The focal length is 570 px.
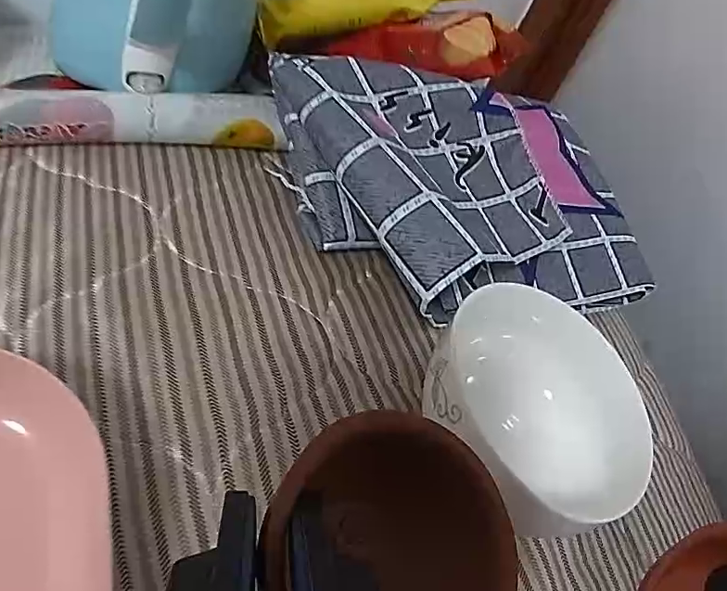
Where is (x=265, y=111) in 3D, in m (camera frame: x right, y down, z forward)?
(-0.058, -0.116, 0.342)

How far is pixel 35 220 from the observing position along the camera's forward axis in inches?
10.06

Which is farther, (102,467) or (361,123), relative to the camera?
(361,123)

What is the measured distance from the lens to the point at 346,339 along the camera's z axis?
28.6cm

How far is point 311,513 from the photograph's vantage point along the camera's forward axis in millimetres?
105

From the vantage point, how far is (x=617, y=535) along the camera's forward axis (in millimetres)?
282

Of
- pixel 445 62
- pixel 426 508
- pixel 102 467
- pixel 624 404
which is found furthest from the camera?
pixel 445 62

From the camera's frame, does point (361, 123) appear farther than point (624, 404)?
Yes

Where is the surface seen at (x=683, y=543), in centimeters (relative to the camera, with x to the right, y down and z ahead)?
(12.0, 8.3, 16.9)

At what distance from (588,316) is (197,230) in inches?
11.05

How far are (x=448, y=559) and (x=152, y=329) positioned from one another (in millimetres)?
169

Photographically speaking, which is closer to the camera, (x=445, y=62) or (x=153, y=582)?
(x=153, y=582)

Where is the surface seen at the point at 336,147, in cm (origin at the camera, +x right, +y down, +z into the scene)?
(-1.3, -8.1, 30.5)

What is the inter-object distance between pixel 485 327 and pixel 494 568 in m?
0.157

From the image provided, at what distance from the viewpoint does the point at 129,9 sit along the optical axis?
286mm

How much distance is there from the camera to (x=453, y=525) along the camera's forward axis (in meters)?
0.133

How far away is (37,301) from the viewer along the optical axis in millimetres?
227

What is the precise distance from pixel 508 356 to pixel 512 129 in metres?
0.187

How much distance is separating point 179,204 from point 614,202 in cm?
33.2

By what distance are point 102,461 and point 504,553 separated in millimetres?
122

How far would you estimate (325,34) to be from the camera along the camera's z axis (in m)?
0.411

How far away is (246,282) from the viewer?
28.5cm

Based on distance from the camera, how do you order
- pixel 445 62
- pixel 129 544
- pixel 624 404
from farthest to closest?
1. pixel 445 62
2. pixel 624 404
3. pixel 129 544
